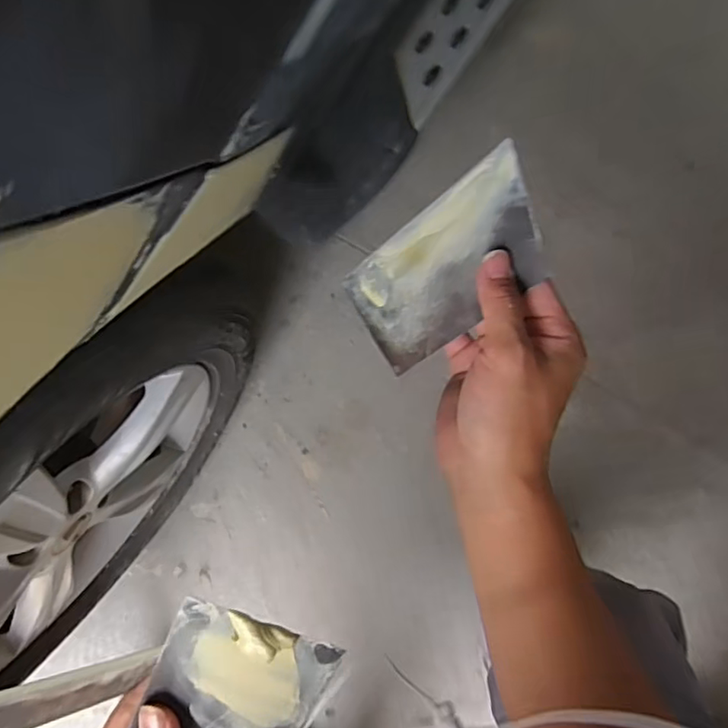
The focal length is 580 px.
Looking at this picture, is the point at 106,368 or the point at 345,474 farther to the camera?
the point at 345,474

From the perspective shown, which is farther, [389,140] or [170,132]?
[389,140]

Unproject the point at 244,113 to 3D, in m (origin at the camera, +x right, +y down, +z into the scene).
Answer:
(-0.062, -0.129, 0.305)

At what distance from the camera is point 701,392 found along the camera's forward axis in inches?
35.94

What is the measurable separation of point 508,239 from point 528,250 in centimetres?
1.3

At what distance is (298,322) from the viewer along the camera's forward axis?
0.952 meters

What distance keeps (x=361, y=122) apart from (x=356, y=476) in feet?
1.775

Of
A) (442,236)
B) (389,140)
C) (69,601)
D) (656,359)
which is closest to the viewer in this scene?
(442,236)

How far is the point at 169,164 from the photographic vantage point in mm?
266

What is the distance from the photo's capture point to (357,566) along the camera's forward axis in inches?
37.31

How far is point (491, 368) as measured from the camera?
30.7cm

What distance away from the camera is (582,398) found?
0.978 m

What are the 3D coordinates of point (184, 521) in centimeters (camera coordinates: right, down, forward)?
(-29.8, 26.1, 95.3)

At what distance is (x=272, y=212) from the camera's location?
1.941 feet

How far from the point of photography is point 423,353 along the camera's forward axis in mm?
374

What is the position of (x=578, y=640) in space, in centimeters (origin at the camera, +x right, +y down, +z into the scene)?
(11.6, 15.0, 31.5)

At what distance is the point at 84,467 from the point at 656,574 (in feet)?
2.799

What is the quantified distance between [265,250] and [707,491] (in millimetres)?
789

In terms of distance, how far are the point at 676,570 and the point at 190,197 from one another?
94.4 centimetres

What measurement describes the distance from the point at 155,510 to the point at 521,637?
673 mm

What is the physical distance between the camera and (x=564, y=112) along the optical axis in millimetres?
953

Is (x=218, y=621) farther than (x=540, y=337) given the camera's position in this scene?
No

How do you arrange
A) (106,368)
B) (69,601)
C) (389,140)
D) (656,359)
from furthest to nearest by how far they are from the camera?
1. (656,359)
2. (69,601)
3. (389,140)
4. (106,368)
